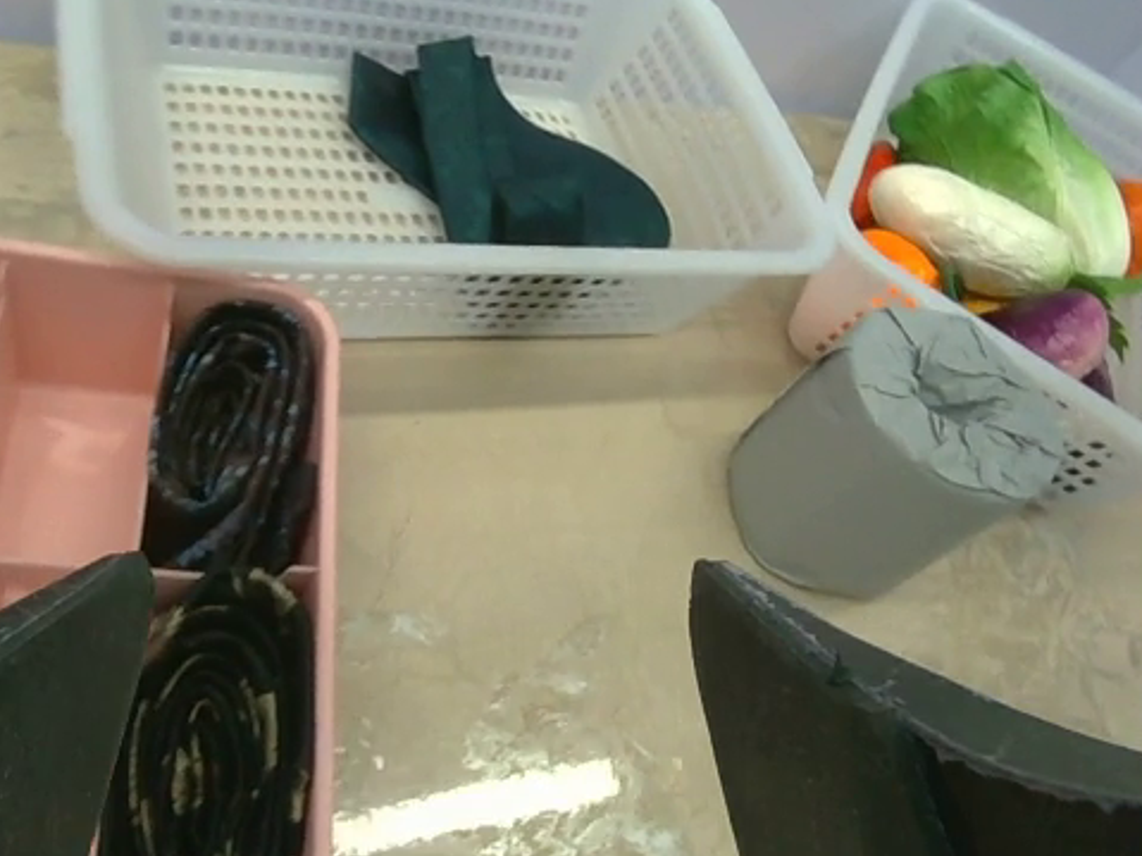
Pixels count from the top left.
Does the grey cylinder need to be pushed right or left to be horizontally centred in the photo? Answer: Left
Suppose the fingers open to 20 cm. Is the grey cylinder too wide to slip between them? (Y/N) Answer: N
